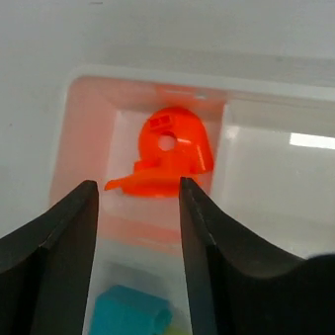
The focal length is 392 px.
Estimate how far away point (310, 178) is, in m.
0.233
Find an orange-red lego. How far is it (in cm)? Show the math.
Location: (168, 156)
Edge pixels: (146, 197), (197, 116)
Apparent span = √((197 − 146)² + (197 − 116)²) = 96 px
Actual span ≈ 6.0 cm
Depth = focal length × actual span ÷ apparent span = 392 × 6.0 ÷ 96 = 24.5 cm
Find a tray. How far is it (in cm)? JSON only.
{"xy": [308, 89], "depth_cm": 18.4}
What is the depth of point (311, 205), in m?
0.231
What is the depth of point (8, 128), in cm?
30.4
